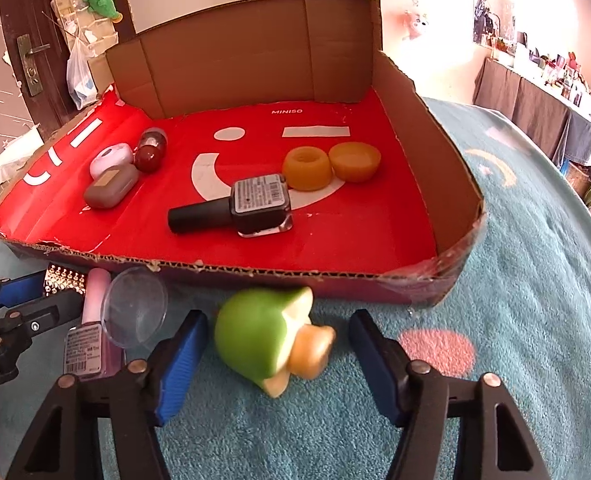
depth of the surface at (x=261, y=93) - 11.4 inches.
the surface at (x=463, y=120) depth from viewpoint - 11.2 inches.
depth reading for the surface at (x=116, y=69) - 10.0 inches.
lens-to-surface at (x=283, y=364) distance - 3.5 inches.
